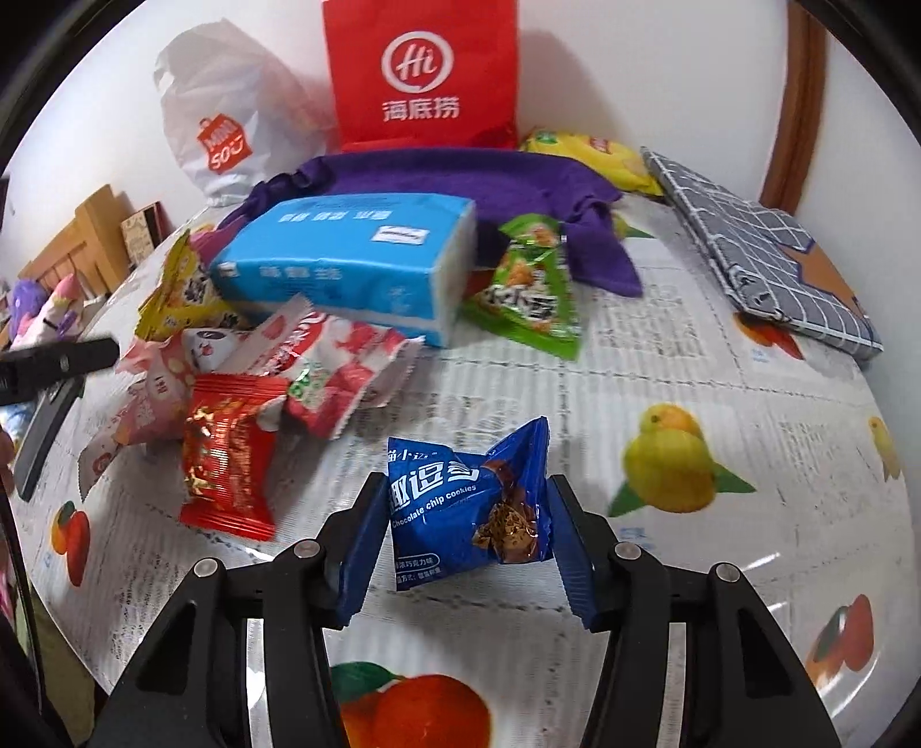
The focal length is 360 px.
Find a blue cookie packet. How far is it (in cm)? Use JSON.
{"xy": [461, 512], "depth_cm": 10.0}
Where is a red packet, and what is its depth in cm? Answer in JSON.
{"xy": [231, 424], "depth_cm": 11.7}
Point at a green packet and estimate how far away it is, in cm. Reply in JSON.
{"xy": [525, 305], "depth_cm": 18.1}
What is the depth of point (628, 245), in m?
0.26
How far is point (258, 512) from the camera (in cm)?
11.8
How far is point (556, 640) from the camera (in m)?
0.10
